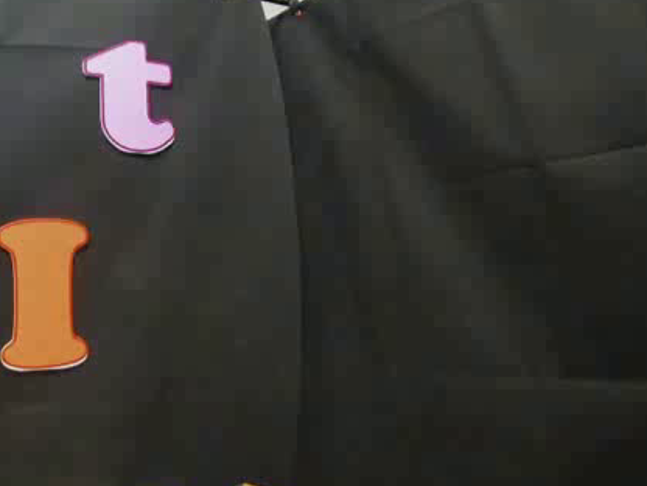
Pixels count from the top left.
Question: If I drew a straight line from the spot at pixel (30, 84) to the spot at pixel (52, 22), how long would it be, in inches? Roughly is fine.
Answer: Estimated: 7 in.

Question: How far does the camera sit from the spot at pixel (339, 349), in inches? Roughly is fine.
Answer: 38 in or so.

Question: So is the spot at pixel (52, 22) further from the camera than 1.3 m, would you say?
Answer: no

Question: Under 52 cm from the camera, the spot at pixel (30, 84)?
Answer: no

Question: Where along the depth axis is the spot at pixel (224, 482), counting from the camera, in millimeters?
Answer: The camera is 914 mm from the spot at pixel (224, 482).

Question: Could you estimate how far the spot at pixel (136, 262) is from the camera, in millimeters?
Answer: Estimated at 829 mm.

